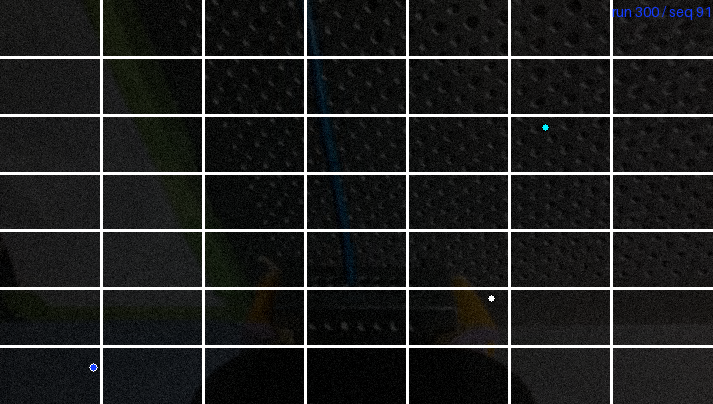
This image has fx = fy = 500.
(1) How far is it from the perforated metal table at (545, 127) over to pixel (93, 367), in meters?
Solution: 0.646 metres
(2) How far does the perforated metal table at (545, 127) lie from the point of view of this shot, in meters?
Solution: 0.356 metres
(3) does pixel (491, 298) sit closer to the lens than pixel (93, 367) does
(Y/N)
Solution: Y
